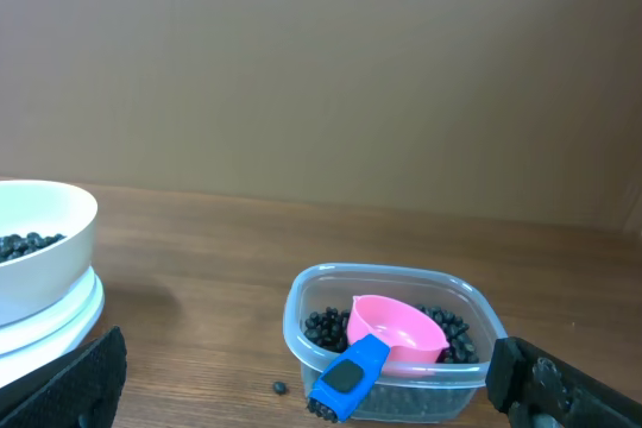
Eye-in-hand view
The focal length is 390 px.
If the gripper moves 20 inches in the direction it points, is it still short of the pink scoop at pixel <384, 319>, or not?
nope
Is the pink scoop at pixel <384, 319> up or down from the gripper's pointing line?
down
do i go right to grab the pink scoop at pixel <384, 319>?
yep
